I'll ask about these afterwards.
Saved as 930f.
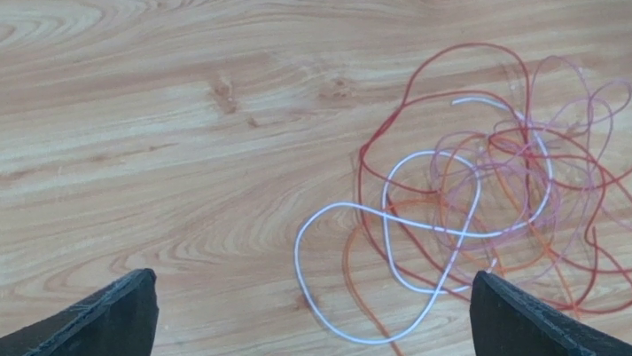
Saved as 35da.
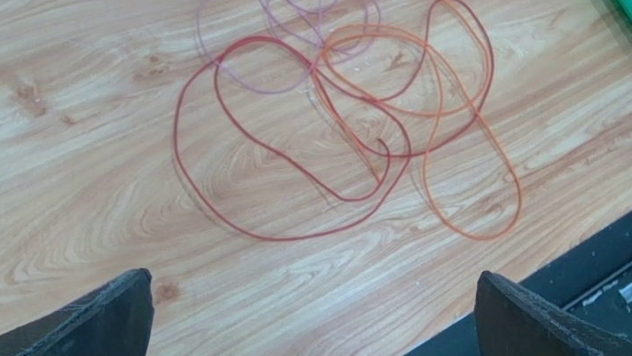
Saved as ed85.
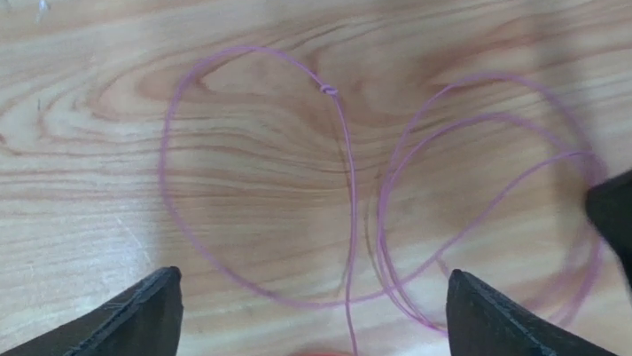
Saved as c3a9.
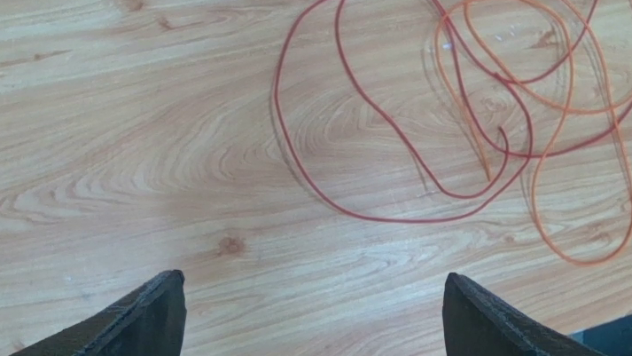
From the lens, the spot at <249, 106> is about 36.4 centimeters away.
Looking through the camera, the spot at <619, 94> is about 41.9 centimeters away.
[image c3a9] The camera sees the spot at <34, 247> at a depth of 32.8 centimeters.
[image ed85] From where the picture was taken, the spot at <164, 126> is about 20.4 centimeters away.
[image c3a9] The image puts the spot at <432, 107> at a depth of 38.8 centimeters.
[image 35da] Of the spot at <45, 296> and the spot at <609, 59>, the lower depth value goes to the spot at <45, 296>.
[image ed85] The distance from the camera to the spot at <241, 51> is 20.6 centimeters.
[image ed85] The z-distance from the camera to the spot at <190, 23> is 20.3 centimeters.
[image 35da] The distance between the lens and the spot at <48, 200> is 38.6 centimeters.
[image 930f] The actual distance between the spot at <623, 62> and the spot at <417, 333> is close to 31.2 centimeters.
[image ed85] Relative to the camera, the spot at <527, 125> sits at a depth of 22.3 centimeters.
